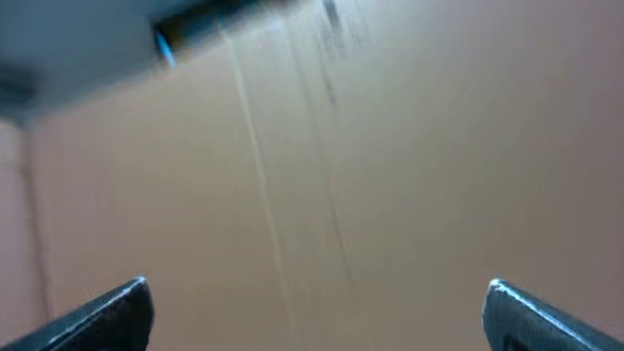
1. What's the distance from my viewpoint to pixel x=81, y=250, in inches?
33.5 inches
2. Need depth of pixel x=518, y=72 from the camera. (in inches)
20.9 inches
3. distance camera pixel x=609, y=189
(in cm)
49.4 centimeters
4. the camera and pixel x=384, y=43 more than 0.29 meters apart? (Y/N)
Y
